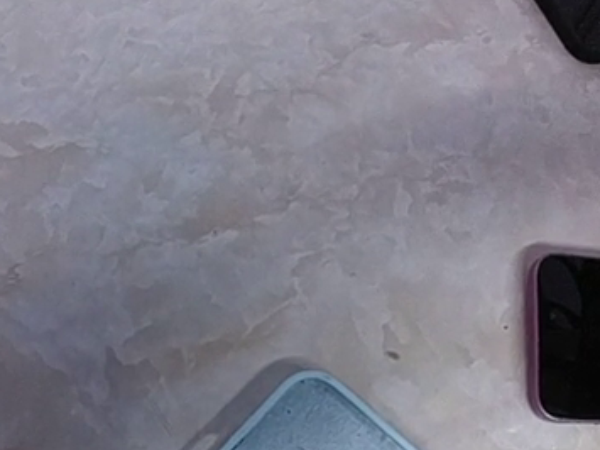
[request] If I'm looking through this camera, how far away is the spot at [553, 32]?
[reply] roughly 30.2 cm
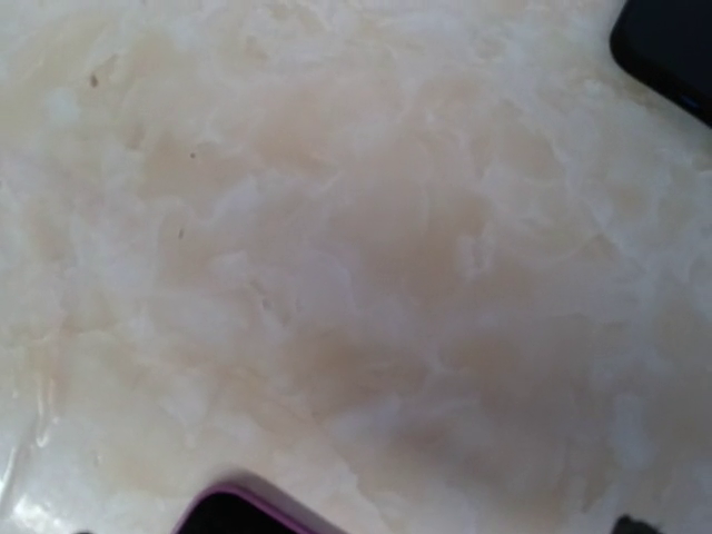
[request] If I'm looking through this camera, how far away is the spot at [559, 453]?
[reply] roughly 17.4 cm
